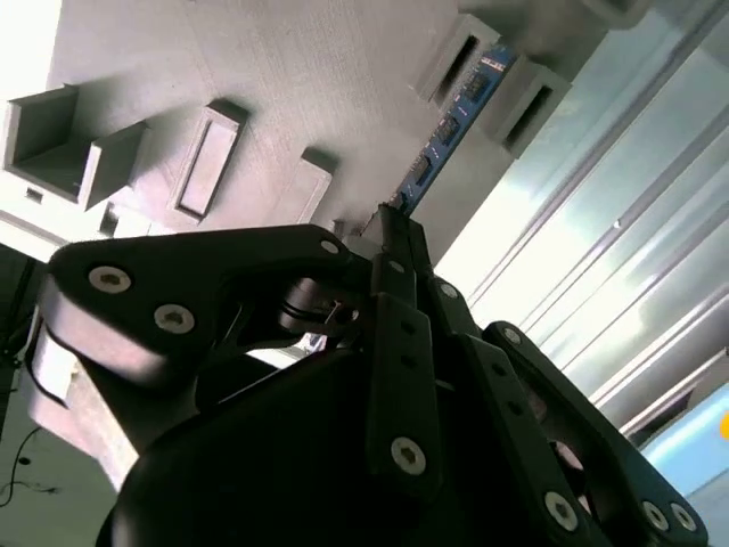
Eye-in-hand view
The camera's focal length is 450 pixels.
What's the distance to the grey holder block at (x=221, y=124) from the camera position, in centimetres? approximately 20.1 cm
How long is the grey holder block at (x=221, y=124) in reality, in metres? approximately 0.058 m
